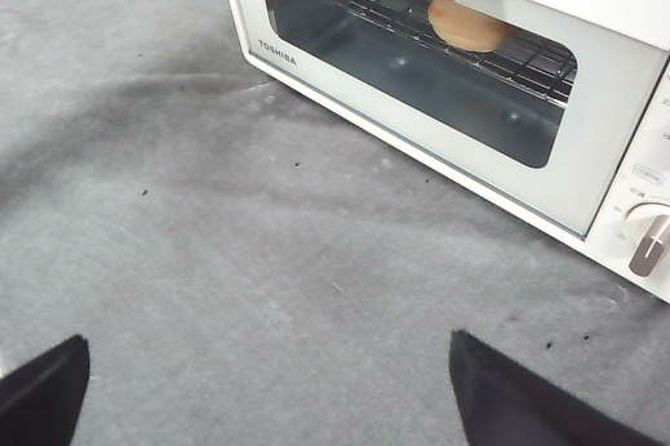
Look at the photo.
How far left/right must the TCP travel to sit in line with the bread at [465, 26]? Answer skip if you can't see it.
right: 0.116 meters

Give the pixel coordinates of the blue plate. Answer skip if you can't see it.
skip

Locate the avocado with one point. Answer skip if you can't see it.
skip

